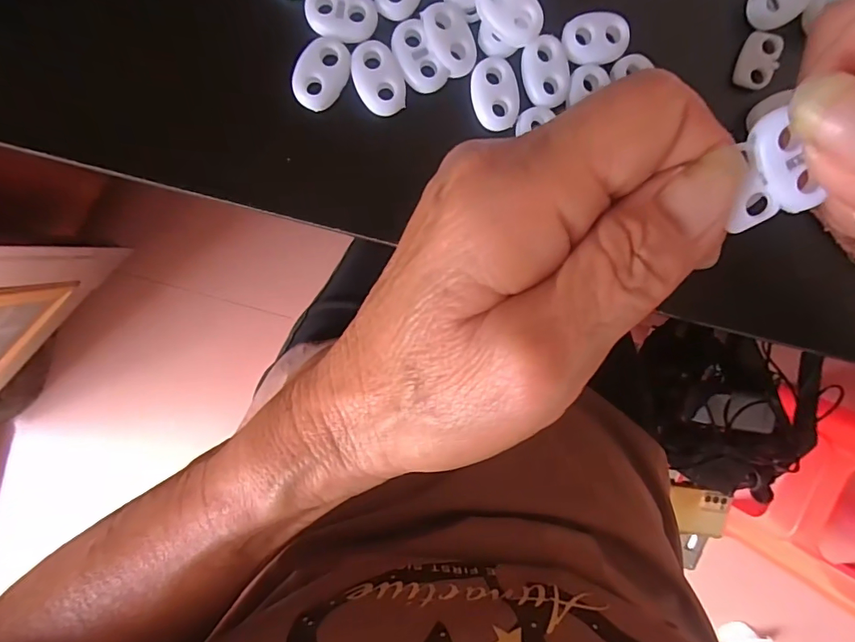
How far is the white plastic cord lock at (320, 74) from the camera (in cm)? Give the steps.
Edges: (322, 36), (321, 111)
Real span ≈ 2.4 cm
Apparent span = √((322 − 321)² + (111 − 36)²) = 75 px
Focal length ≈ 460 px
Depth = focal length × real span / apparent span = 460 × 2.4 / 75 = 14.7 cm
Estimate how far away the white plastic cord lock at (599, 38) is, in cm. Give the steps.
Edges: (561, 38), (629, 38)
Real span ≈ 2.3 cm
Apparent span = 629 − 561 = 68 px
Depth = focal length × real span / apparent span = 460 × 2.3 / 68 = 15.6 cm
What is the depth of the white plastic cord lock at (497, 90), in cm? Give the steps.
Edges: (488, 57), (501, 131)
Real span ≈ 2.5 cm
Apparent span = √((501 − 488)² + (131 − 57)²) = 75 px
Depth = focal length × real span / apparent span = 460 × 2.5 / 75 = 15.3 cm
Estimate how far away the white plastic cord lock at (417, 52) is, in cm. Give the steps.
Edges: (399, 24), (435, 91)
Real span ≈ 2.5 cm
Apparent span = √((435 − 399)² + (91 − 24)²) = 76 px
Depth = focal length × real span / apparent span = 460 × 2.5 / 76 = 15.1 cm
